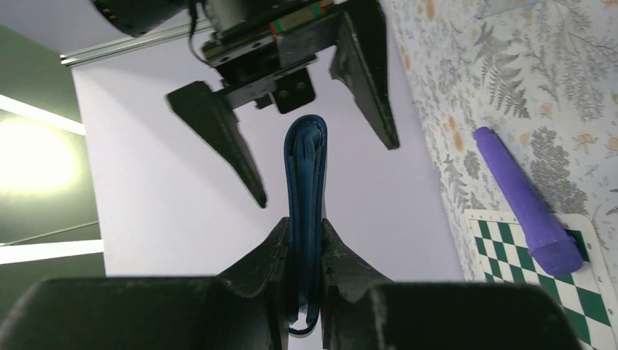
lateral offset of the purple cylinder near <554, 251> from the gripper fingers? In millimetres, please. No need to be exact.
Right 286 mm.
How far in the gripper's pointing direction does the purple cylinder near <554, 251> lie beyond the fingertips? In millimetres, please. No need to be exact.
85 mm.
